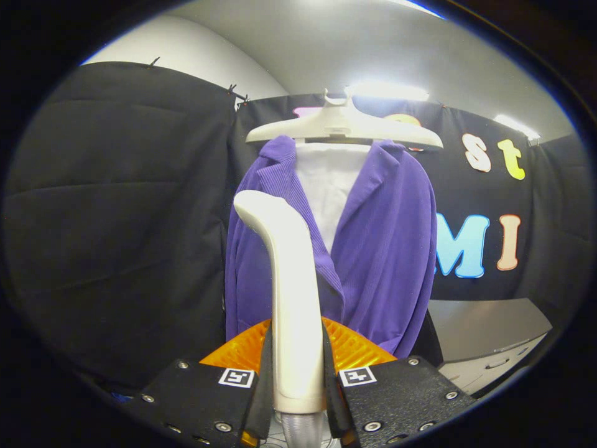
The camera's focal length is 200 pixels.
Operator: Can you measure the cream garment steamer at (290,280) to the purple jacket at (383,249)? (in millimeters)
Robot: 184 mm
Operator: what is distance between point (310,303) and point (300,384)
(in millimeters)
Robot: 56 mm
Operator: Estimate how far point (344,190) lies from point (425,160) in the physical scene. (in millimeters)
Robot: 706 mm
